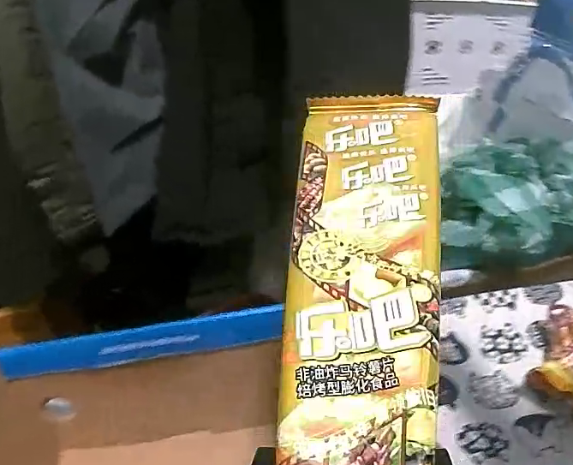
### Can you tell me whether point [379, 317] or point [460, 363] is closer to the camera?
point [379, 317]

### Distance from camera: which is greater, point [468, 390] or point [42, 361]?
point [468, 390]

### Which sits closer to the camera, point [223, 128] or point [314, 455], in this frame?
point [314, 455]

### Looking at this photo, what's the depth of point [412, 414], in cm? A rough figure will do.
10 centimetres

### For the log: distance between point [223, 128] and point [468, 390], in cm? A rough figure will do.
39 centimetres

